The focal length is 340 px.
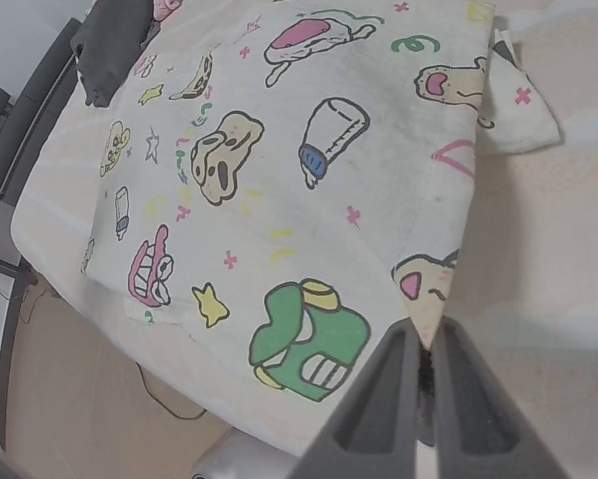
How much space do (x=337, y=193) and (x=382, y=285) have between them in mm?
33

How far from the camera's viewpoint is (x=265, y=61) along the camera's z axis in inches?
5.71

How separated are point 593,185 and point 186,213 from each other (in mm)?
176

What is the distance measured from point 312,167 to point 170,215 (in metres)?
0.094

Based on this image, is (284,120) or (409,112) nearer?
(409,112)

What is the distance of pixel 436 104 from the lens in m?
0.105

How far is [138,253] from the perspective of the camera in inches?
7.85

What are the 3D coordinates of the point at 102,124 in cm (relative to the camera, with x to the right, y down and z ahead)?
(-31.9, -15.7, 51.7)

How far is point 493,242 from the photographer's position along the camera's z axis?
0.377ft

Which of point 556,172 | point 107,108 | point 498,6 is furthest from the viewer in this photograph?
point 107,108

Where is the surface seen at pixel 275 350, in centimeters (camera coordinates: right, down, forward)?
(-0.9, 4.0, 12.8)

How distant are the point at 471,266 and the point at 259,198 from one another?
8.4cm

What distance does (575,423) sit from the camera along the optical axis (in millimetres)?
85

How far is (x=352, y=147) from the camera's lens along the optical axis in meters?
0.111

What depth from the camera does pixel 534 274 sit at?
0.103 meters

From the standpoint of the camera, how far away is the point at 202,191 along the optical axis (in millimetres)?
161

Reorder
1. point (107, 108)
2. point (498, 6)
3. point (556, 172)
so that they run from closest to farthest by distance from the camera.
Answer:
point (556, 172)
point (498, 6)
point (107, 108)

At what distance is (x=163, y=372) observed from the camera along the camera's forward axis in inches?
9.48

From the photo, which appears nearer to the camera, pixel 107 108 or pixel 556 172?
pixel 556 172

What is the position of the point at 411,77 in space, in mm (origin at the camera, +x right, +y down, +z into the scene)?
(40, -59, 113)

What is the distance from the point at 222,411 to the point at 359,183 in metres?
0.159

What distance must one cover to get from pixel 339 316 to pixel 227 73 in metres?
0.129
